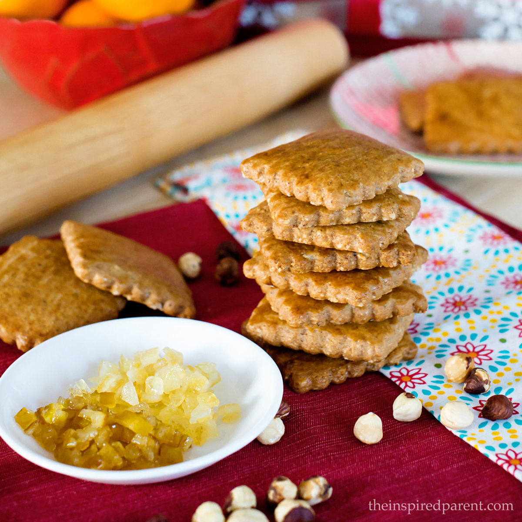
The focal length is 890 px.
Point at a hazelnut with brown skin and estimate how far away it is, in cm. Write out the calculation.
Position in the image: (459, 367)
Edges: (448, 380), (470, 355)
Apparent size = √((470 − 448)² + (380 − 355)²) = 33 px
True size ≈ 1.5 cm
Distance = focal length × true size / apparent size = 890 × 1.5 / 33 = 40.5 cm
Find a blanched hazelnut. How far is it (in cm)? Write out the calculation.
Position in the image: (456, 415)
Edges: (440, 412), (474, 418)
Apparent size = √((474 − 440)² + (418 − 412)²) = 35 px
True size ≈ 1.4 cm
Distance = focal length × true size / apparent size = 890 × 1.4 / 35 = 35.6 cm
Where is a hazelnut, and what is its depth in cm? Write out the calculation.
Position in the image: (368, 428)
Edges: (368, 443), (370, 411)
Apparent size = √((370 − 368)² + (443 − 411)²) = 32 px
True size ≈ 1.4 cm
Distance = focal length × true size / apparent size = 890 × 1.4 / 32 = 38.9 cm
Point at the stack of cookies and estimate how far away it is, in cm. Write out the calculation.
Position in the image: (333, 256)
Edges: (333, 382), (335, 129)
Apparent size = √((335 − 333)² + (382 − 129)²) = 253 px
True size ≈ 11.2 cm
Distance = focal length × true size / apparent size = 890 × 11.2 / 253 = 39.4 cm
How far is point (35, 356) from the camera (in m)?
0.40
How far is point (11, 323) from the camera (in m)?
0.42
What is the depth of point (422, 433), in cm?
38.1
